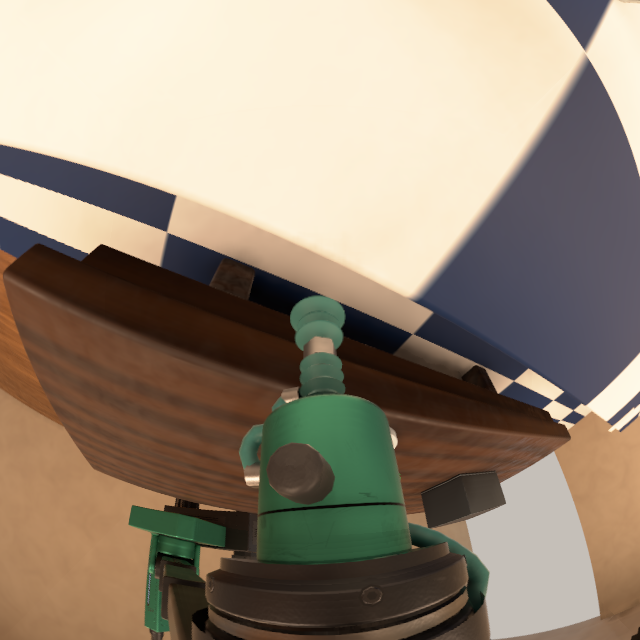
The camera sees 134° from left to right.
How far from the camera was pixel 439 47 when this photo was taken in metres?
0.069

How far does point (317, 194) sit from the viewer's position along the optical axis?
0.118m

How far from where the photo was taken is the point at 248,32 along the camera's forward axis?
0.214 ft

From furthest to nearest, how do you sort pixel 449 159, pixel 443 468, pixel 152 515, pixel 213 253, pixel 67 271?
pixel 152 515 → pixel 213 253 → pixel 443 468 → pixel 67 271 → pixel 449 159

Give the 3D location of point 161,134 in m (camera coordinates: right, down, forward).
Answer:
(-0.073, -0.085, 0.090)

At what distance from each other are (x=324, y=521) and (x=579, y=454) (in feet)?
15.856

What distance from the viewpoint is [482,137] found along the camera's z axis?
97mm

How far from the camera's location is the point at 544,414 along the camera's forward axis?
56.7 centimetres

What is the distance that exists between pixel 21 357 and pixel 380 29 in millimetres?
2821

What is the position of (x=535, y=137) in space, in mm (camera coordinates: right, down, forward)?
(117, -99, 92)

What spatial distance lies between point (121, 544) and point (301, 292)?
326.0cm

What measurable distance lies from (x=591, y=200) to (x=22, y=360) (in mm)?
2984

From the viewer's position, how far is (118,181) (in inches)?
14.19

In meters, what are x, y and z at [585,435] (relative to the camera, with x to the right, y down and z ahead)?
(3.880, 1.688, 2.389)

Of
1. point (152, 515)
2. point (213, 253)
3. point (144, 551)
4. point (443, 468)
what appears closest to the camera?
point (443, 468)

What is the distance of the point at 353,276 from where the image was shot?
53.2 cm

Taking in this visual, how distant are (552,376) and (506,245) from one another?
0.232 meters

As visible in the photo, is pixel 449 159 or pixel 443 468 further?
pixel 443 468

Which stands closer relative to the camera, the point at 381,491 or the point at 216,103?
the point at 381,491

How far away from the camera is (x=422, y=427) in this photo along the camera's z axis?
0.908 ft

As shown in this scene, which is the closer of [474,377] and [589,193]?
[589,193]

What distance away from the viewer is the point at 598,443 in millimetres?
2136

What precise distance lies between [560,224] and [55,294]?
0.373 metres
